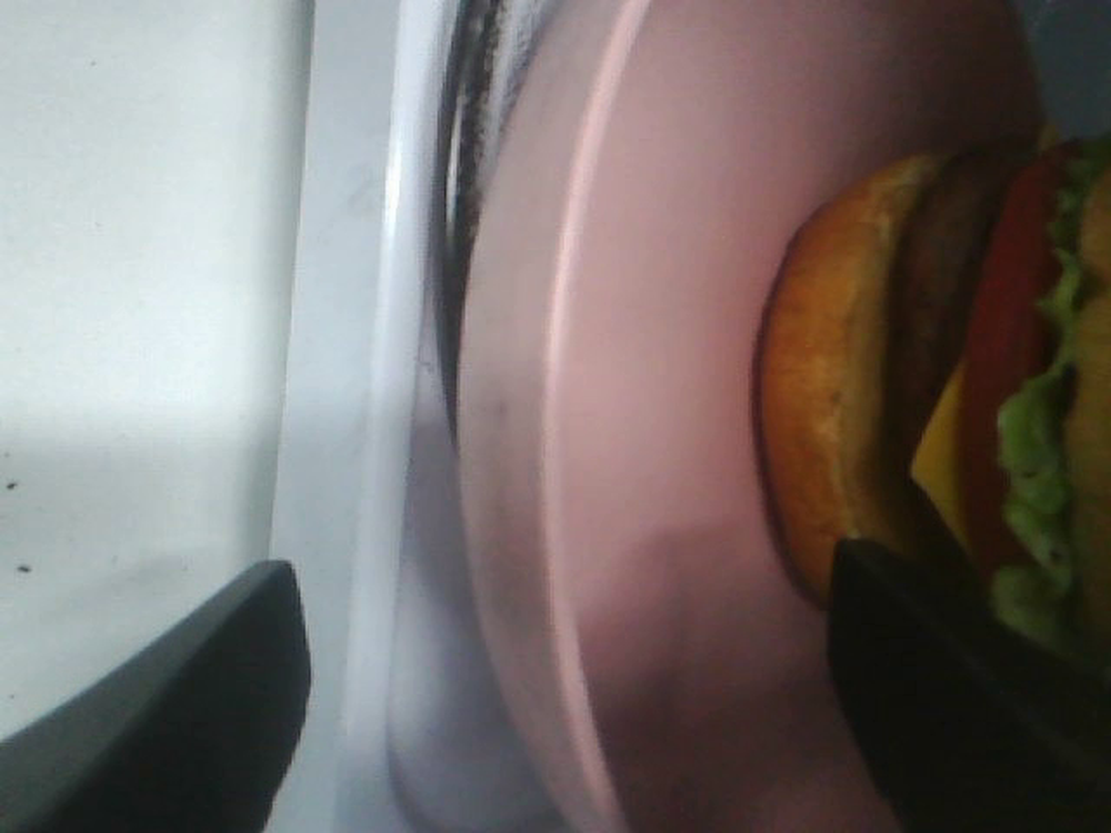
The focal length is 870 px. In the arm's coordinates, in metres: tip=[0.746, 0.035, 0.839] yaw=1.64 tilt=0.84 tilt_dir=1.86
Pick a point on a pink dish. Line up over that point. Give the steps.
Pink dish: pixel (681, 131)
Spot straight below the gripper: (425, 556)
Offset right in the picture ~ 0.054 m
Offset up in the picture ~ 0.068 m
Picture right, in the arm's axes = (cos(yaw), sin(yaw)) = (cos(1.64), sin(1.64)) = (-0.069, 0.998)
Picture up, in the arm's axes = (-sin(yaw), cos(yaw)) = (-0.998, -0.069)
Move = offset right * picture right + offset up * picture up = 0.054 * (-0.069, 0.998) + 0.068 * (-0.998, -0.069) = (-0.072, 0.049) m
New position = tip + move = (0.746, 0.035) + (-0.072, 0.049) = (0.674, 0.084) m
Length of the move = sqrt((-0.072)**2 + 0.049**2) = 0.087 m
Already lined up (within 0.02 m)? 0.087 >= 0.02, so no
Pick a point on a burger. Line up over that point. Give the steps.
Burger: pixel (934, 354)
Spot straight below the gripper: (425, 556)
Offset right in the picture ~ 0.077 m
Offset up in the picture ~ 0.030 m
Picture right, in the arm's axes = (cos(yaw), sin(yaw)) = (cos(1.64), sin(1.64)) = (-0.069, 0.998)
Picture up, in the arm's axes = (-sin(yaw), cos(yaw)) = (-0.998, -0.069)
Move = offset right * picture right + offset up * picture up = 0.077 * (-0.069, 0.998) + 0.030 * (-0.998, -0.069) = (-0.035, 0.075) m
New position = tip + move = (0.746, 0.035) + (-0.035, 0.075) = (0.711, 0.110) m
Length of the move = sqrt((-0.035)**2 + 0.075**2) = 0.083 m
Already lined up (within 0.02 m)? 0.083 >= 0.02, so no
